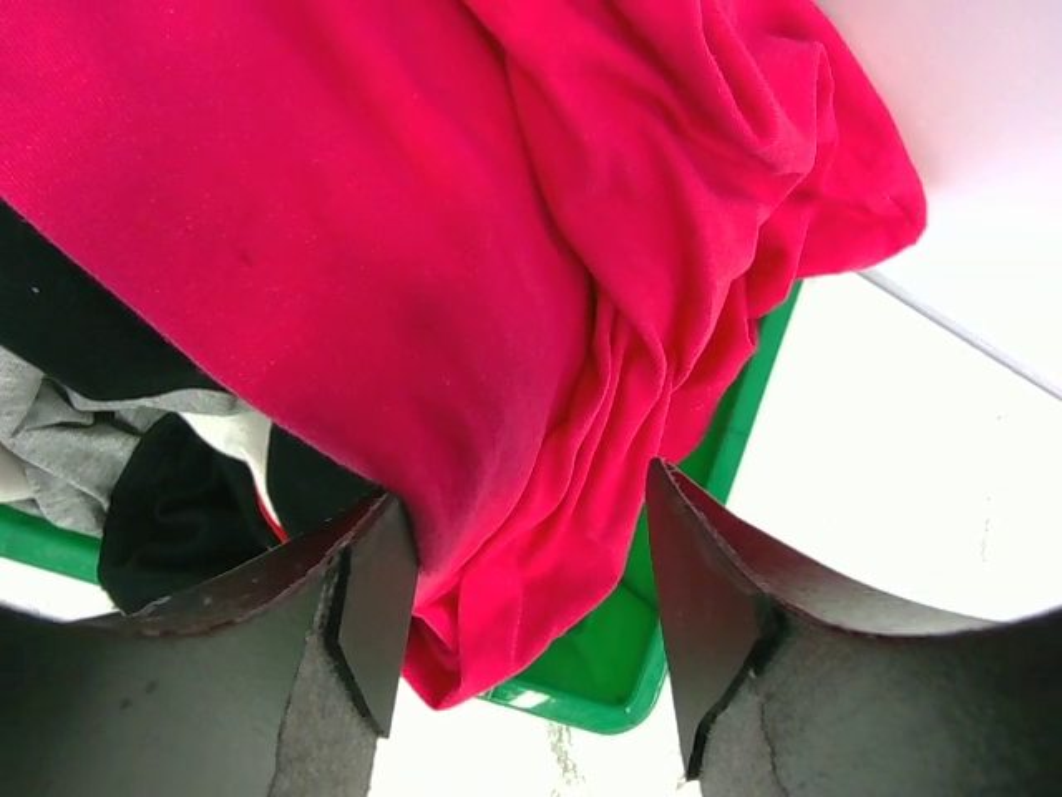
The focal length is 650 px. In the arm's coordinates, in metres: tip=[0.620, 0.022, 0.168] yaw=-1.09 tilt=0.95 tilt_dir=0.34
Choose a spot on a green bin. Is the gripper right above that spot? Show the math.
Green bin: pixel (606, 678)
Going straight down, the gripper lands at: (521, 478)
Error right in the image ≈ 0.047 m
Error up in the image ≈ -0.081 m
Image right, in the arm's axes = (cos(yaw), sin(yaw)) = (cos(-1.09), sin(-1.09)) = (0.462, -0.887)
Image up, in the arm's axes = (-sin(yaw), cos(yaw)) = (0.887, 0.462)
Move = error right × image right + error up × image up = 0.047 × (0.462, -0.887) + (-0.081) × (0.887, 0.462) = (-0.050, -0.079) m
Target = tip + move = (0.620, 0.022) + (-0.050, -0.079) = (0.570, -0.057) m
Length of the move = √((-0.050)² + (-0.079)²) = 0.093 m
Lined up (within 0.02 m)? 0.093 ≥ 0.02, so no
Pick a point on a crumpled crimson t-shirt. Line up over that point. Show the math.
Crumpled crimson t-shirt: pixel (332, 216)
Going straight down, the gripper lands at: (521, 478)
Error right in the image ≈ -0.042 m
Error up in the image ≈ 0.050 m
Image right, in the arm's axes = (cos(yaw), sin(yaw)) = (cos(-1.09), sin(-1.09)) = (0.462, -0.887)
Image up, in the arm's axes = (-sin(yaw), cos(yaw)) = (0.887, 0.462)
Move = error right × image right + error up × image up = -0.042 × (0.462, -0.887) + 0.050 × (0.887, 0.462) = (0.025, 0.060) m
Target = tip + move = (0.620, 0.022) + (0.025, 0.060) = (0.645, 0.082) m
Length of the move = √(0.025² + 0.060²) = 0.065 m
Lined up already (within 0.02 m)? 0.065 ≥ 0.02, so no
